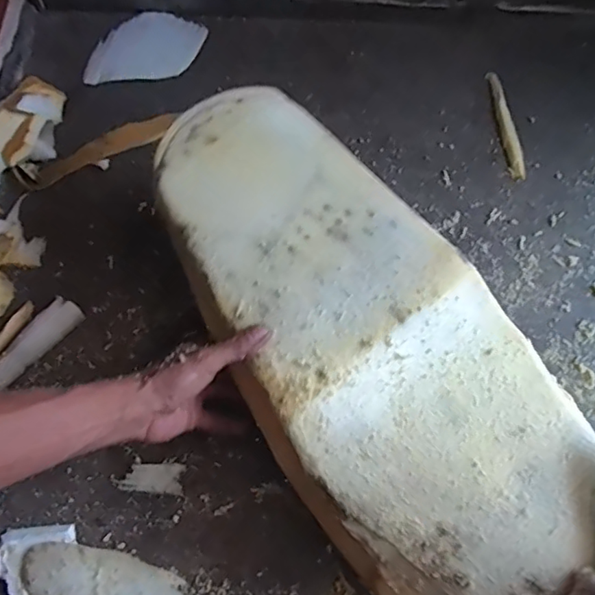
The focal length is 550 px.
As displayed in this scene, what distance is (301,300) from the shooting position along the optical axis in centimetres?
49.8

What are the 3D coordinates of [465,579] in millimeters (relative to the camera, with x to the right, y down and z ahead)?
(140, 237, 442)

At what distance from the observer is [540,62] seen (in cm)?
76.8

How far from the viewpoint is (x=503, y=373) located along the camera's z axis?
0.52m

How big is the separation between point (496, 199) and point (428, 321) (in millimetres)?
280

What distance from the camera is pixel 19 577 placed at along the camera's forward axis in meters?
0.53

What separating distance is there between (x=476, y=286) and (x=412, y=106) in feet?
1.08

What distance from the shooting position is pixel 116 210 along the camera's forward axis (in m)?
0.69

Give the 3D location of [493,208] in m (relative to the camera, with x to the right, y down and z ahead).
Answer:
(0.245, -0.108, 0.704)

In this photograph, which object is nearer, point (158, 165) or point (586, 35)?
point (158, 165)

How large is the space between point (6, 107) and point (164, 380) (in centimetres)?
47.2

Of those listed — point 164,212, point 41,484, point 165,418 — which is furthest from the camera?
point 41,484

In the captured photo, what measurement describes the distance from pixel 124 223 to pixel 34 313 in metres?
0.15

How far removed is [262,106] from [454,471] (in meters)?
0.40

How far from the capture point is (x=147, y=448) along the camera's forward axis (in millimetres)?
590

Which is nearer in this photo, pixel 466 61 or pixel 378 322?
pixel 378 322

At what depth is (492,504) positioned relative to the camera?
0.47 meters

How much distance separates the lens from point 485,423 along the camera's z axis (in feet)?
1.64

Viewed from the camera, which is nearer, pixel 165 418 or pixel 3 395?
pixel 3 395

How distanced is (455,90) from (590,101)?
0.591 ft

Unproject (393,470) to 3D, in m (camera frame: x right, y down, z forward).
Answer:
(0.086, 0.156, 0.479)

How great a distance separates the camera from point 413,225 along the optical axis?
0.53 meters

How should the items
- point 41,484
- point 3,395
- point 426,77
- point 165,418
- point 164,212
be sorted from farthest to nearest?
point 426,77 > point 41,484 > point 164,212 > point 165,418 > point 3,395
